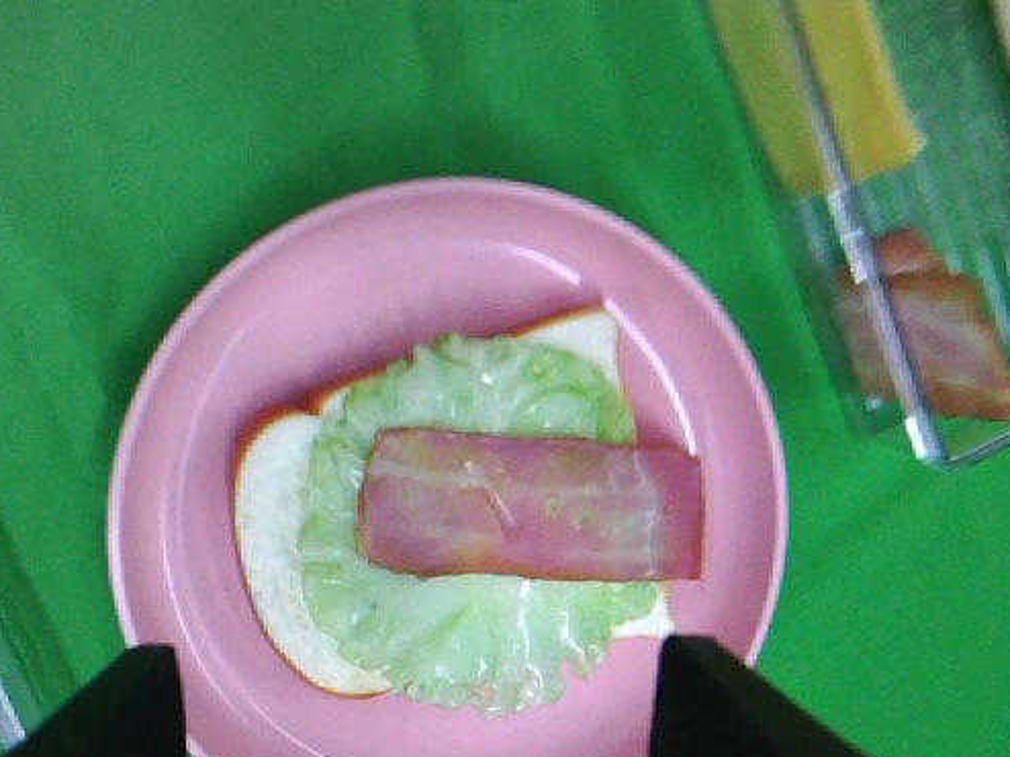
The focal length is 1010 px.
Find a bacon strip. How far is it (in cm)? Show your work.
Location: (452, 502)
Edges: (528, 576), (534, 439)
Apparent size = √((534 - 528)² + (576 - 439)²) = 137 px
Real size ≈ 4.3 cm
Depth = focal length × real size / apparent size = 1010 × 4.3 / 137 = 31.7 cm
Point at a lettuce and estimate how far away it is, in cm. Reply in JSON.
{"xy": [489, 643], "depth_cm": 32.2}
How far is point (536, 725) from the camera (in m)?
0.349
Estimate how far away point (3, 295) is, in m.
0.309
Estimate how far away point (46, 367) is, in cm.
31.4
